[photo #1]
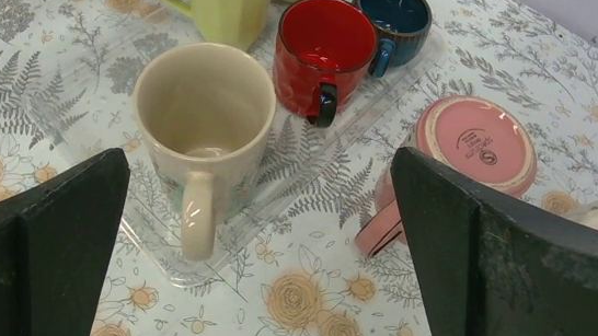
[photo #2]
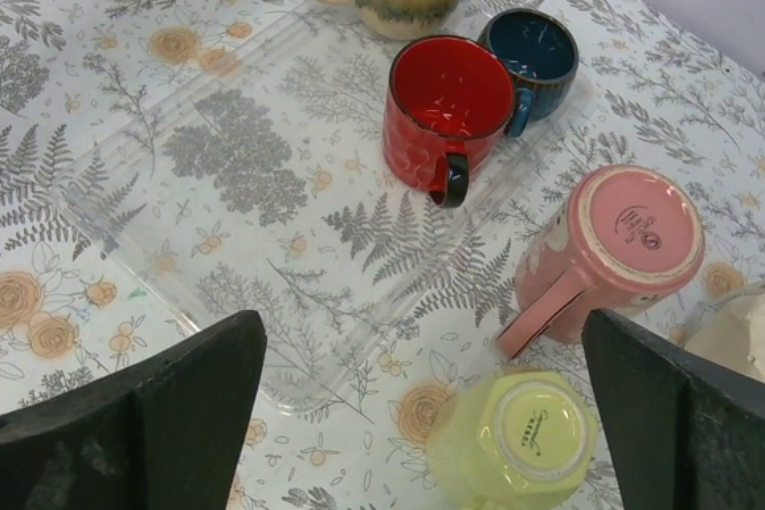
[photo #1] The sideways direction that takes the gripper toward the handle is left.
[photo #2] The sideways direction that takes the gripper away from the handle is left.
